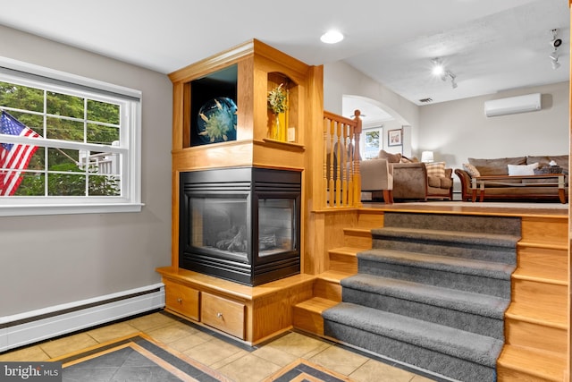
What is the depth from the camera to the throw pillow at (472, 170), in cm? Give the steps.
Edges: (464, 163), (479, 176)
Actual size across the view ~ 36.1 cm
Apparent size = sqrt((479 - 464)**2 + (176 - 163)**2) = 20 px
Focal length ~ 350 px
Depth = focal length * actual size / apparent size = 350 * 36.1 / 20 = 631.8 cm
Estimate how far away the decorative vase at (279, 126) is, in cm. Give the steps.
Edges: (280, 113), (279, 141)
Actual size across the view ~ 23.8 cm
Apparent size = sqrt((280 - 279)**2 + (141 - 113)**2) = 28 px
Depth = focal length * actual size / apparent size = 350 * 23.8 / 28 = 297.5 cm
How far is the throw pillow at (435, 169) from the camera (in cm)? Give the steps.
Edges: (425, 167), (446, 167)
Actual size across the view ~ 39.0 cm
Apparent size = 446 - 425 = 21 px
Depth = focal length * actual size / apparent size = 350 * 39.0 / 21 = 650.0 cm
